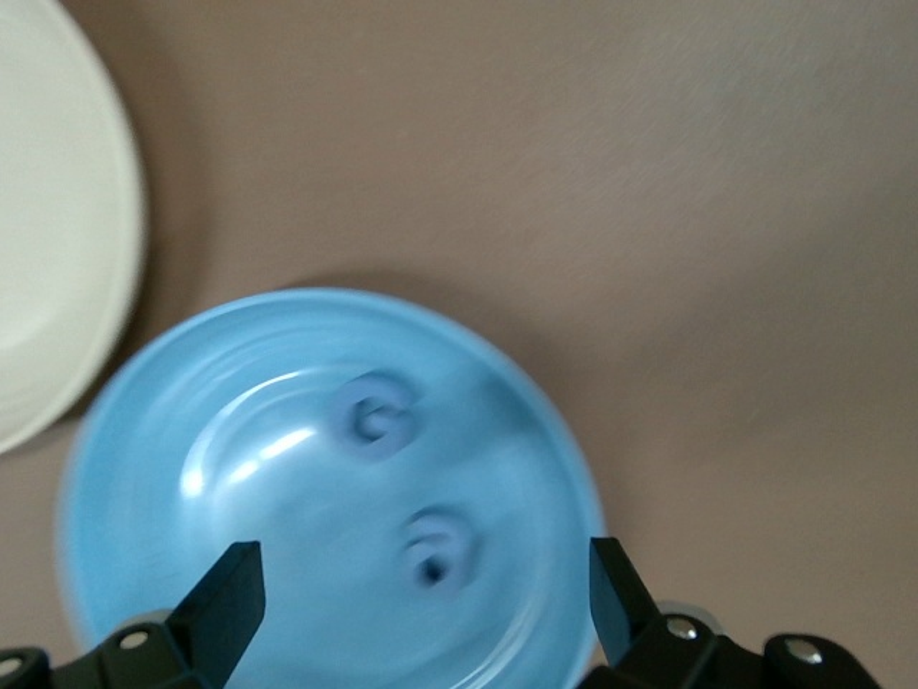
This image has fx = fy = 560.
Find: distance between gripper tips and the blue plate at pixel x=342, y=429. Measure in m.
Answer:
0.062 m
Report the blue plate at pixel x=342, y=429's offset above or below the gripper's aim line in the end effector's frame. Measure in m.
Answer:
up 0.024 m
